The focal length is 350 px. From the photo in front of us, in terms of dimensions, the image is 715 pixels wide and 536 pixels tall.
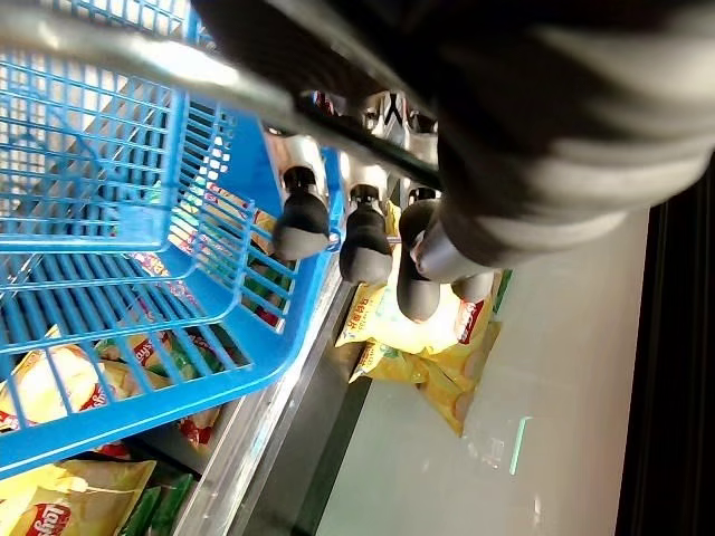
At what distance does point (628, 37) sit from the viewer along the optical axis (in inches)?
1.54

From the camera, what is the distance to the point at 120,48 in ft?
0.159

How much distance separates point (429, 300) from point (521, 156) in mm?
79

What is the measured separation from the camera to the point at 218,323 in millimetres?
295

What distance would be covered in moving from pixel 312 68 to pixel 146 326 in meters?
0.244

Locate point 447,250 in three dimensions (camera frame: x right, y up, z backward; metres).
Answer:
(0.021, 0.009, -0.088)

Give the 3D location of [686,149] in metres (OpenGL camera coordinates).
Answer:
(0.043, 0.019, -0.047)

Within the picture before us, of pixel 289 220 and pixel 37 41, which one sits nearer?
pixel 37 41

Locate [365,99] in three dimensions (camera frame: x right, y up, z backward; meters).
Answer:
(0.000, 0.050, -0.093)

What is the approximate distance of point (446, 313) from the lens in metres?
0.491

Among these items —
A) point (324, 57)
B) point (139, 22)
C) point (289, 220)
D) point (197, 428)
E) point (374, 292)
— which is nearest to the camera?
point (324, 57)

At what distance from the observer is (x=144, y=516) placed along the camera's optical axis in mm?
551

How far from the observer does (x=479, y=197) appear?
0.064m

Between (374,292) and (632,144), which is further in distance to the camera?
(374,292)

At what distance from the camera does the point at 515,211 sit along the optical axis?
62 millimetres

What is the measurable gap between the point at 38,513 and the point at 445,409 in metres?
0.579

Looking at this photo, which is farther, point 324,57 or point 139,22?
point 139,22

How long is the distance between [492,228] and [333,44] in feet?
0.140

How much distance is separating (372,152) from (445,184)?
2.2 centimetres

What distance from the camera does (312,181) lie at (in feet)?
0.446

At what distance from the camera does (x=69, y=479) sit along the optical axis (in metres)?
0.492

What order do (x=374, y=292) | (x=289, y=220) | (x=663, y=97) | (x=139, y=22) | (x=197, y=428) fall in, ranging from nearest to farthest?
(x=663, y=97) → (x=289, y=220) → (x=139, y=22) → (x=374, y=292) → (x=197, y=428)

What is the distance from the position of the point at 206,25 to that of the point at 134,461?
68.1 cm
